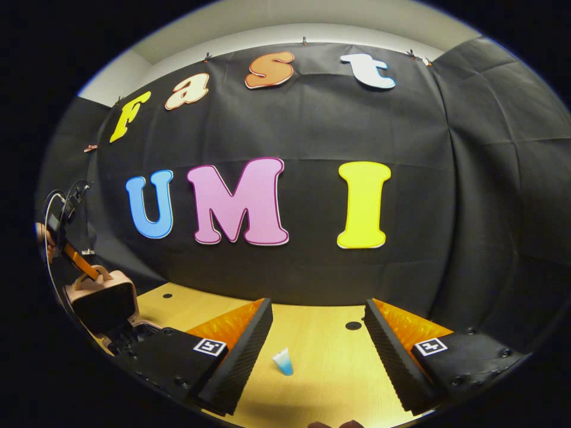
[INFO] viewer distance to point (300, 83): 53.8 cm.
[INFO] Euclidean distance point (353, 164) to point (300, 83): 40.2 cm.
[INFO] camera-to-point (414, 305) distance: 56.4 cm.
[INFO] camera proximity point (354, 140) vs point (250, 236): Point (354, 140).
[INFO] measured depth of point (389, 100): 48.6 cm.
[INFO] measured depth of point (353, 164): 54.3 cm.
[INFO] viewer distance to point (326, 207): 57.5 cm.
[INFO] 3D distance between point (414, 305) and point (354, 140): 76.1 cm.
